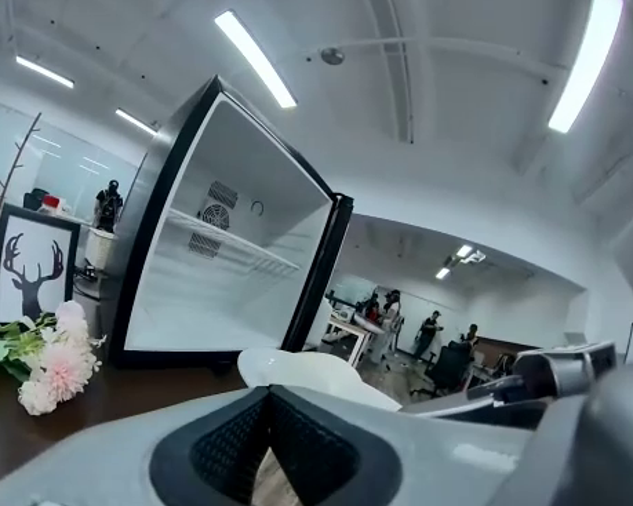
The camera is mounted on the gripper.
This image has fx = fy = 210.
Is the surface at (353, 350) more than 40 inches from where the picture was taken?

yes

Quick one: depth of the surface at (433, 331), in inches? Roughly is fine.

about 175 inches

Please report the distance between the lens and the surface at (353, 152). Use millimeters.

about 3107 millimeters

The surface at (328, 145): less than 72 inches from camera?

no

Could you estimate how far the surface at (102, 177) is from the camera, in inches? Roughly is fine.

about 101 inches

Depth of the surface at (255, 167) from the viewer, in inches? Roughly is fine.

about 18 inches

